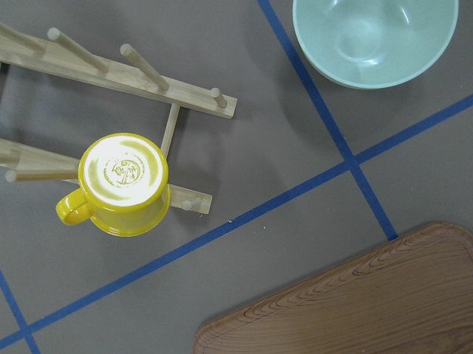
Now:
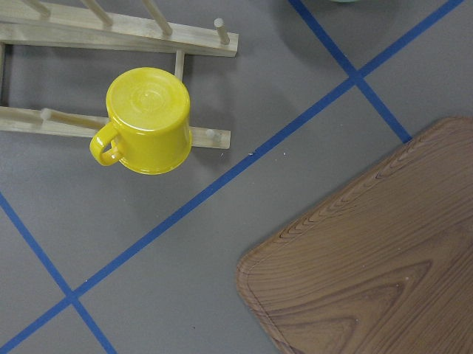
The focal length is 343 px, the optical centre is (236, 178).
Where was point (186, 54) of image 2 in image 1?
[182, 108]
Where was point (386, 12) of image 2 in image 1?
[394, 101]
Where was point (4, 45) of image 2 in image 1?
[0, 64]
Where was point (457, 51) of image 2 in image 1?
[461, 155]
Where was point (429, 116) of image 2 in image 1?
[420, 217]
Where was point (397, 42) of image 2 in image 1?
[400, 135]
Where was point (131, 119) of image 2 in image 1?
[101, 191]
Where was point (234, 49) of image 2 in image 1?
[230, 113]
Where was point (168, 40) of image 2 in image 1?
[163, 95]
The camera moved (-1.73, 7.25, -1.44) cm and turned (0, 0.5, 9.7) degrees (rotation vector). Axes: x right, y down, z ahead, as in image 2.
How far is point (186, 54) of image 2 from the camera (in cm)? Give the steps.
In image 1: (182, 108)
Lens distortion: small
Without the rotation = (182, 108) rotated by (0, -0.5, -9.7) degrees = (168, 118)
Disparity in y = 118 - 54 = 64 px
Pixels from centre = 118 - 178 = -60 px
Depth = (focal length · move down - pixels from centre · move ahead) / disparity = (343 · 7.25 - (-60) · (-1.44)) / 64 = (2486.75 - 86.4) / 64 = 2400.35 / 64 = 37.5 cm
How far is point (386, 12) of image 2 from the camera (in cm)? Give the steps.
In image 1: (394, 101)
Lens distortion: small
Without the rotation = (394, 101) rotated by (0, -0.5, -9.7) degrees = (375, 76)
Disparity in y = 76 - 12 = 64 px
Pixels from centre = 76 - 178 = -102 px
Depth = (focal length · move down - pixels from centre · move ahead) / disparity = (343 · 7.25 - (-102) · (-1.44)) / 64 = (2486.75 - 146.88) / 64 = 2339.87 / 64 = 36.6 cm
